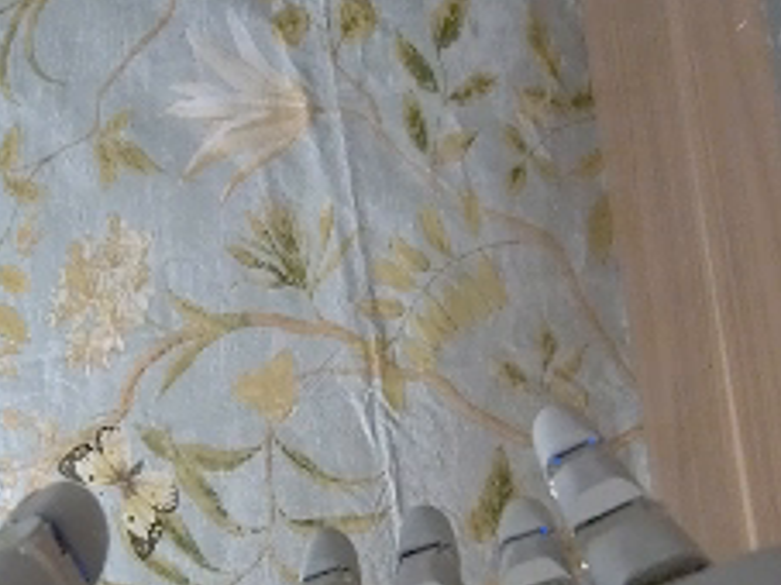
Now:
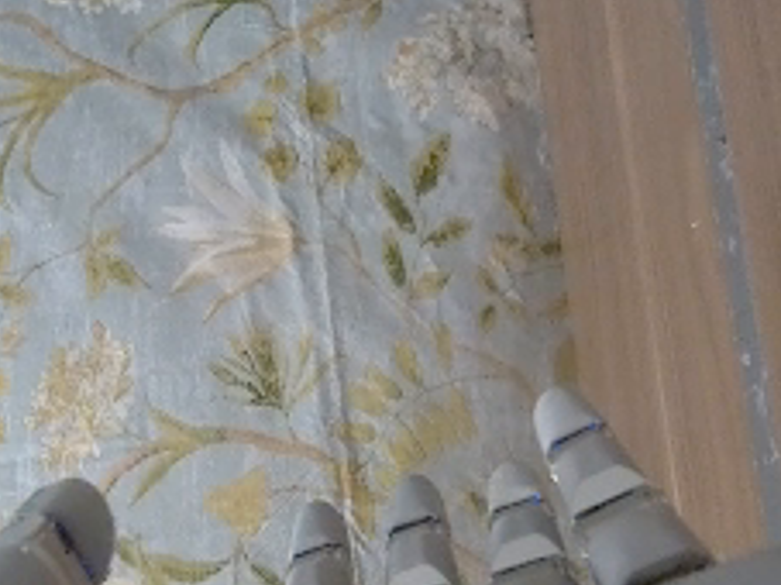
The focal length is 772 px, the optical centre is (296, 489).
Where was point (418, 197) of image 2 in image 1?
[438, 52]
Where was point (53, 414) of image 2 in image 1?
[75, 310]
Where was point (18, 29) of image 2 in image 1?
out of view
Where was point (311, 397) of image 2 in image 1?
[335, 274]
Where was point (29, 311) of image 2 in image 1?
[42, 206]
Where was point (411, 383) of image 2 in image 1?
[438, 253]
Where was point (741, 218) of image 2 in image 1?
out of view
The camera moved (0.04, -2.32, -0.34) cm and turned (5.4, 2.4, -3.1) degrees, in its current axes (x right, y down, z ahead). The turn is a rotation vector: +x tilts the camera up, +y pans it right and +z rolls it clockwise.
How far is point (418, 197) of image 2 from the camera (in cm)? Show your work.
In image 1: (438, 52)
Lens distortion: small, but non-square pixels can throw off triangulation
Depth by eye ≈ 54.1 cm
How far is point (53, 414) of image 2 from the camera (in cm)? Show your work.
In image 1: (75, 310)
Lens distortion: small, but non-square pixels can throw off triangulation
Depth by eye ≈ 52.2 cm
